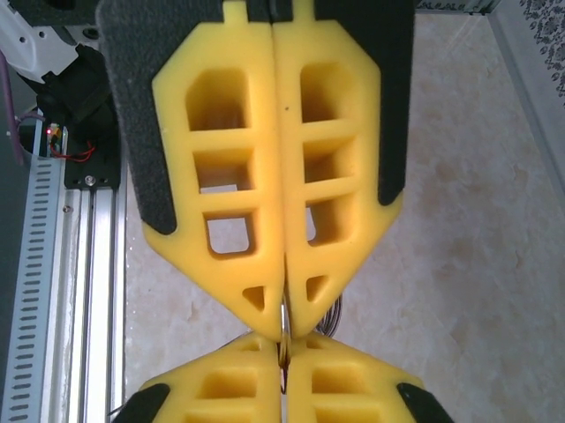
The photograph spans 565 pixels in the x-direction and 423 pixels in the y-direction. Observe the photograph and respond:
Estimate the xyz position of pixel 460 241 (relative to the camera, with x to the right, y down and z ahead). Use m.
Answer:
(0.279, 0.042, 0.542)

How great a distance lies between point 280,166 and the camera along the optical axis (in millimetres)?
64

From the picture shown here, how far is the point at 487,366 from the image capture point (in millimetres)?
486

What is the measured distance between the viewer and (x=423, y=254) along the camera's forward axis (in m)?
0.526

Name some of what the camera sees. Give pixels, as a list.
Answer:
- wire rings (332, 314)

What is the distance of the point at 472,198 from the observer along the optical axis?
57.1 centimetres

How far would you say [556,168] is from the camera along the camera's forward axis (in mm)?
618

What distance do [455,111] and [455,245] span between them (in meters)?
0.255

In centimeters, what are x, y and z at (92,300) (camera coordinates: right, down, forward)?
(-24.4, 11.0, 44.1)

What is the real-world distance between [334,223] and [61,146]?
541mm

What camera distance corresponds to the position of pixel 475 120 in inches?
24.66

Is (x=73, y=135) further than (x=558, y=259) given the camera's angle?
No

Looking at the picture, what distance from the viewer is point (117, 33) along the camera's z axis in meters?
0.052

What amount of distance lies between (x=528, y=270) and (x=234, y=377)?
61.9 centimetres

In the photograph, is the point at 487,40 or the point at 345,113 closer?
the point at 345,113

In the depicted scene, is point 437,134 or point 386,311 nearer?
point 386,311

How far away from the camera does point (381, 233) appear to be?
73mm

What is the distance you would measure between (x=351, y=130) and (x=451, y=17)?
823 millimetres
